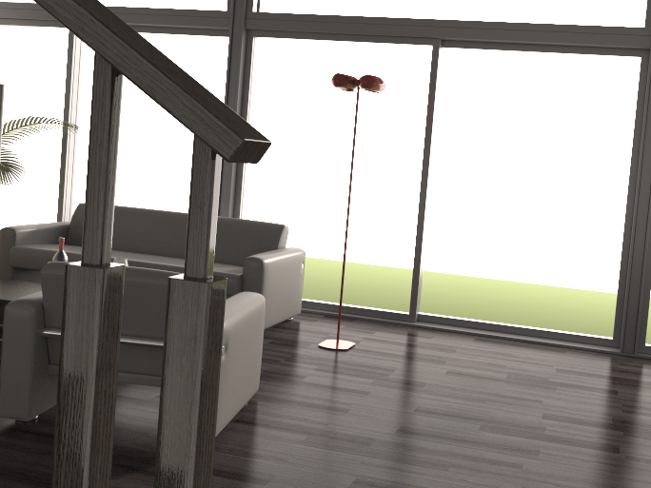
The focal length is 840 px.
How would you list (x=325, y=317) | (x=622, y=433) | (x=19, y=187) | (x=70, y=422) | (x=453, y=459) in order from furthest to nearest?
(x=19, y=187), (x=325, y=317), (x=622, y=433), (x=453, y=459), (x=70, y=422)

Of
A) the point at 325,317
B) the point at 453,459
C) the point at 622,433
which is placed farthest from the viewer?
the point at 325,317

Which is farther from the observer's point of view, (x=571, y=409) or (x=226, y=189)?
(x=226, y=189)

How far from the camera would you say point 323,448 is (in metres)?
3.68

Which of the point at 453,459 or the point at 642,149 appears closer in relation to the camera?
the point at 453,459

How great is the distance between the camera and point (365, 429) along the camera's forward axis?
3973 millimetres

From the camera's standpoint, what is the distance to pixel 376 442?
380cm

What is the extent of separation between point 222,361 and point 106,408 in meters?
2.73

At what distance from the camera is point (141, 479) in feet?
10.6

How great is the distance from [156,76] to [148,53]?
0.14 ft

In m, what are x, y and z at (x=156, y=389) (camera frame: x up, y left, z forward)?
(-0.74, 0.85, 4.39)

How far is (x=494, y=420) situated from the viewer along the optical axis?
13.9ft

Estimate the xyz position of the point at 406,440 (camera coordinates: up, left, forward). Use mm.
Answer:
(-892, -371, 3850)

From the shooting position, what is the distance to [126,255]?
6.19 m

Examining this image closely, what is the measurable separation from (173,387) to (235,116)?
0.88ft

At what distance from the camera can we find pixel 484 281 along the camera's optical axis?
30.9ft

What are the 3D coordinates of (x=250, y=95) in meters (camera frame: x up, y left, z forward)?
(1.22, 0.61, 6.92)

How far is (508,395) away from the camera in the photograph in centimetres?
473

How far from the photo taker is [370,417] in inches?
164

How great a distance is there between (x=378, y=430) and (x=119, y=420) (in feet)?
3.84

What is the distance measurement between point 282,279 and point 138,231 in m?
1.37

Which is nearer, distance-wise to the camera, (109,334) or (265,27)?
(109,334)

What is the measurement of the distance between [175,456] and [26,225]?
19.8ft
